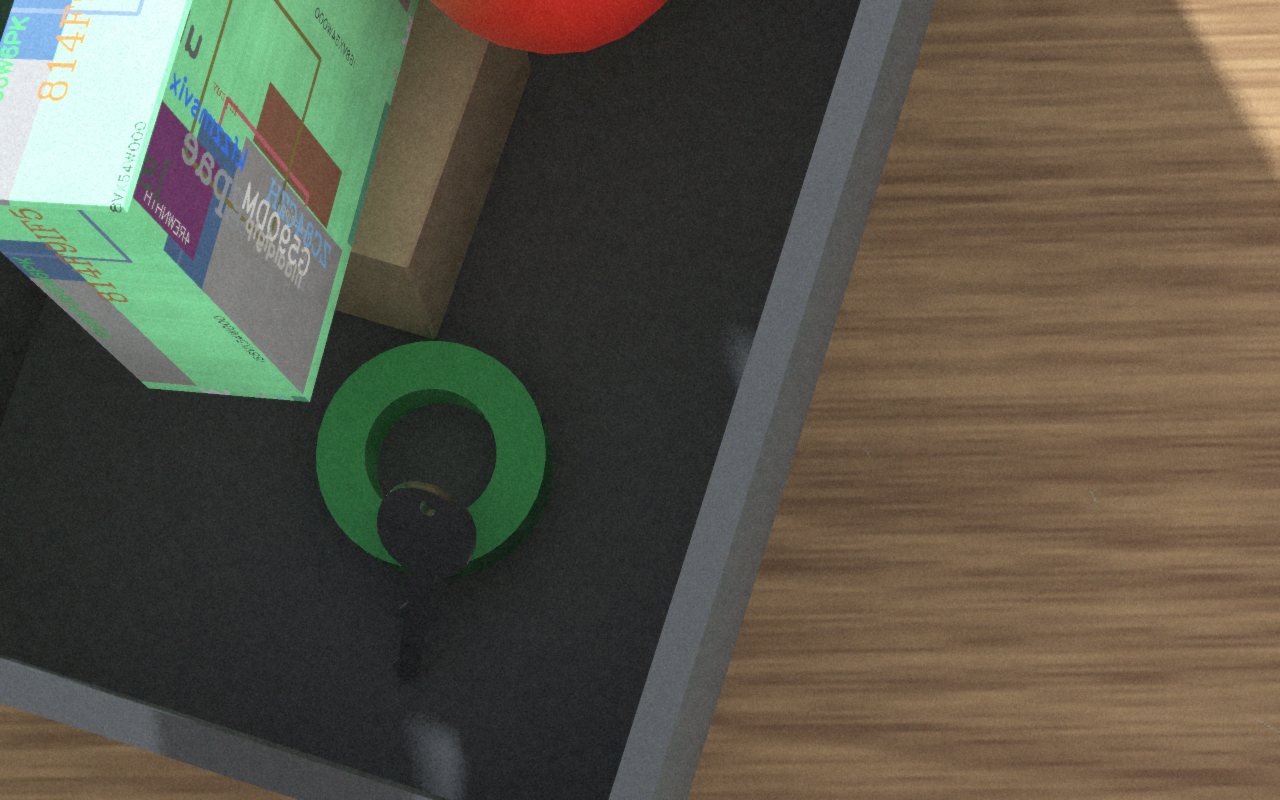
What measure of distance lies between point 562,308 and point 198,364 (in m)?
0.133

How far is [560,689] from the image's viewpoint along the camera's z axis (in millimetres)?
654

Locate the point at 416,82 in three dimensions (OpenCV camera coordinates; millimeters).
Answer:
(-51, -73, 621)

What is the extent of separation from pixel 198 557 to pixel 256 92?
16.7cm

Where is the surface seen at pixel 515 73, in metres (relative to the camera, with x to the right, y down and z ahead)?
(-0.031, -0.080, 0.664)

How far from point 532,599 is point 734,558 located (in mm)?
109

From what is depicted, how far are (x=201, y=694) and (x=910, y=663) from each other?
6.82 inches

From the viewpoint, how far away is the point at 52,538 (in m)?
0.669

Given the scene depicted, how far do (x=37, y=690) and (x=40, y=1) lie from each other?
0.138 m

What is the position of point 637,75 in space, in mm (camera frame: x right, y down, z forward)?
(-1, -82, 681)

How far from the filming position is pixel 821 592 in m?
0.657

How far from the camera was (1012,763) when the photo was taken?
64.7cm

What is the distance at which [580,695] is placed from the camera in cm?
65.4

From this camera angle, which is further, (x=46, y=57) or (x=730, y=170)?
(x=730, y=170)

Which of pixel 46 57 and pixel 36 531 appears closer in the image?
pixel 46 57

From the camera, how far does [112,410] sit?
2.212ft

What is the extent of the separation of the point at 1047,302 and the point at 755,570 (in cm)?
10.0

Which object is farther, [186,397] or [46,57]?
[186,397]

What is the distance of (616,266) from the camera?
672mm

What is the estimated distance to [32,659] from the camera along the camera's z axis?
66.4cm

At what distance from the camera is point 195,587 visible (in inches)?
26.18
